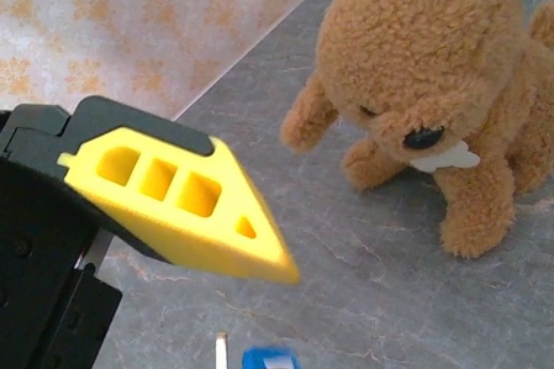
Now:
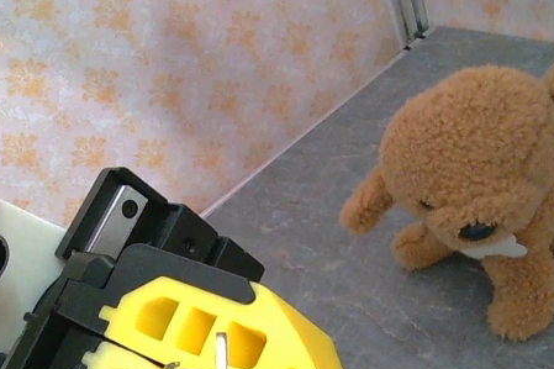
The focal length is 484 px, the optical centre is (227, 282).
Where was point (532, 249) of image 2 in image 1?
[485, 158]
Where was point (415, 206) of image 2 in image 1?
[356, 114]
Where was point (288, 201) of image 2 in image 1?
[235, 123]
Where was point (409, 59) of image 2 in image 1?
out of view
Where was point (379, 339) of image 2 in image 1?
[330, 266]
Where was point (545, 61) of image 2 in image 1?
out of view
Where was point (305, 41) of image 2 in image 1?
out of view
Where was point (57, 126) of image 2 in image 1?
out of view
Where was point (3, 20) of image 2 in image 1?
out of view
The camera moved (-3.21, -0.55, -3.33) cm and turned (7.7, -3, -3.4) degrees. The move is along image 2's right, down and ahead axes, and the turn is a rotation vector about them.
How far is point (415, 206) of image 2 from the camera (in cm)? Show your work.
Same point in image 1: (356, 114)
Lens distortion: small
Without the rotation = (356, 114) rotated by (-7.7, 3, 3.4) degrees = (386, 190)
Shift in x = 386 − 415 = -29 px
Pixels from centre = 386 − 227 = 159 px
Depth = (focal length × move right − pixels from centre × move ahead) / shift = (484 × (-3.21) − 159 × (-3.33)) / (-29) = (-1553.64 − (-529.47)) / (-29) = -1024.17 / (-29) = 35.3 cm
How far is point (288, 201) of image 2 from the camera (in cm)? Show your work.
Same point in image 1: (235, 123)
Lens distortion: small
Without the rotation = (235, 123) rotated by (-7.7, 3, 3.4) degrees = (267, 194)
Shift in x = 267 − 288 = -21 px
Pixels from centre = 267 − 227 = 40 px
Depth = (focal length × move right − pixels from centre × move ahead) / shift = (484 × (-3.21) − 40 × (-3.33)) / (-21) = (-1553.64 − (-133.2)) / (-21) = -1420.44 / (-21) = 67.6 cm
